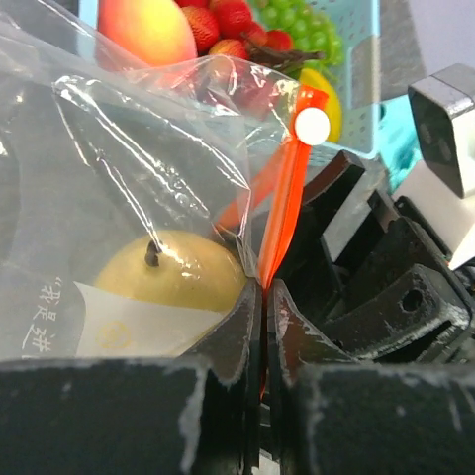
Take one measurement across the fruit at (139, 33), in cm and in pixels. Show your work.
Actual span ~ 6.4 cm
Endpoints: (102, 33), (191, 33)
Span in the image = 191 - 102 = 89 px
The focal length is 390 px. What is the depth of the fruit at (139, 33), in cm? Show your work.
Depth = focal length * actual span / span in the image = 390 * 6.4 / 89 = 28.0 cm
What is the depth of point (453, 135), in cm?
13.5
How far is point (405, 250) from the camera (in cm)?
15.3
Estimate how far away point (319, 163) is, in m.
0.409
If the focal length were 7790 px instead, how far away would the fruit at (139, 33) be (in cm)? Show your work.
Depth = focal length * actual span / span in the image = 7790 * 6.4 / 89 = 560.2 cm
